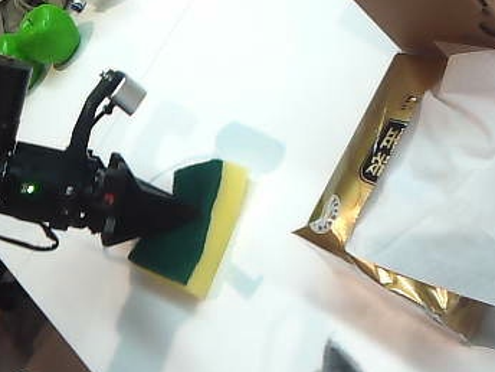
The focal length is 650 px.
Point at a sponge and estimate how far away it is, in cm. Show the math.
Position in the image: (197, 222)
Edge pixels: (165, 279), (224, 160)
Size in the image = √((224 - 165)² + (279 - 160)²) = 133 px
Physical size ≈ 10.5 cm
Distance = focal length × physical size / size in the image = 650 × 10.5 / 133 = 51.3 cm
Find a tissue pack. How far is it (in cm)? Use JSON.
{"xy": [446, 186], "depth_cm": 33.5}
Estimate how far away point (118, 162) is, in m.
0.510
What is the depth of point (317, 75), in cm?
53.5
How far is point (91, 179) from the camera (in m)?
0.485
